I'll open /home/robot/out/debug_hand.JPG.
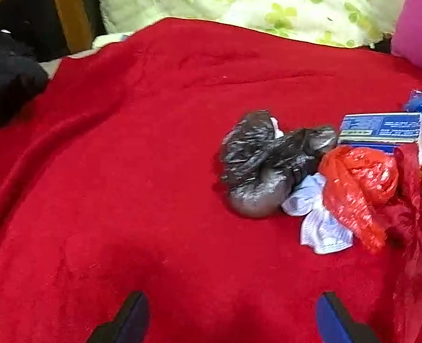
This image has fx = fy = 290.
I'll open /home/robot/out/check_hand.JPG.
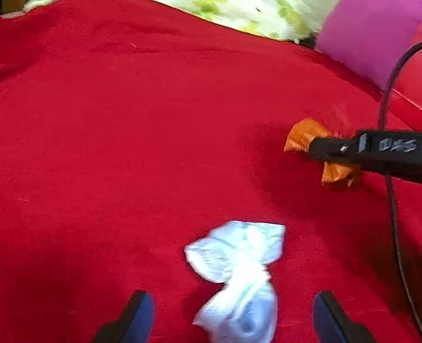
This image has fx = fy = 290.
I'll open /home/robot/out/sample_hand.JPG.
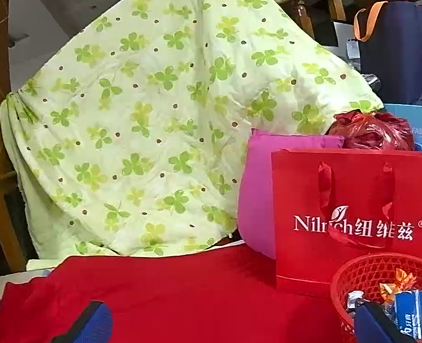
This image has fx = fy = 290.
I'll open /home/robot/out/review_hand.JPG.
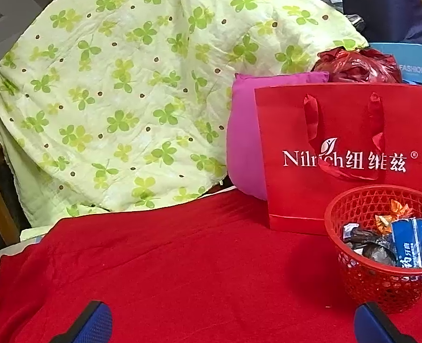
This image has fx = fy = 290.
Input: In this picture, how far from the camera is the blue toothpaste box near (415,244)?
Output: 12.8 inches
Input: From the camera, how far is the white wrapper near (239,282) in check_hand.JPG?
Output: 5.9 inches
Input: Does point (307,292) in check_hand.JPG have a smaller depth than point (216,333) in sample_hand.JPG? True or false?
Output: true
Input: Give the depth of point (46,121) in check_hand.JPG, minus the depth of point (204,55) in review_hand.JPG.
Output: -27.0 inches
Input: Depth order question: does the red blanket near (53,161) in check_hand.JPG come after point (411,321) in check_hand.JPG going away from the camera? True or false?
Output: true
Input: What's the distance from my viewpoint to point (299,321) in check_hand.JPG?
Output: 5.9 inches
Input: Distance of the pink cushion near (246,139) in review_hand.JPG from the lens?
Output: 32.2 inches
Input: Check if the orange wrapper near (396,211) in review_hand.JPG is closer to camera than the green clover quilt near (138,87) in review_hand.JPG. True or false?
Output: true
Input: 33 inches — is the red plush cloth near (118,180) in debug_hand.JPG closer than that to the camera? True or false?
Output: true
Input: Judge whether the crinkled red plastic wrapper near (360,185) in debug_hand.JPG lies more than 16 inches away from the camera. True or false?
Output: false
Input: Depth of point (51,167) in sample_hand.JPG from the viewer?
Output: 42.2 inches
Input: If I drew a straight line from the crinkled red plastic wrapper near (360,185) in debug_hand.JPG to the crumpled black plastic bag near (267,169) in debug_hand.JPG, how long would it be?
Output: 3.3 inches
